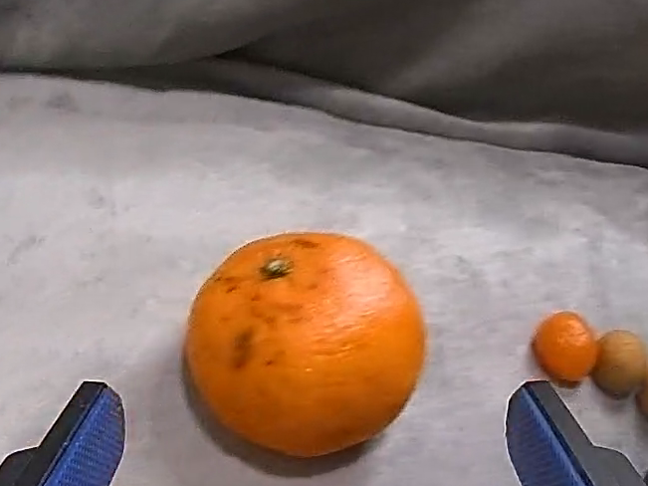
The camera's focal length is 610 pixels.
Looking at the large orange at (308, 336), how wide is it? 6.9 cm.
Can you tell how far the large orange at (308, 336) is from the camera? 16.0 cm.
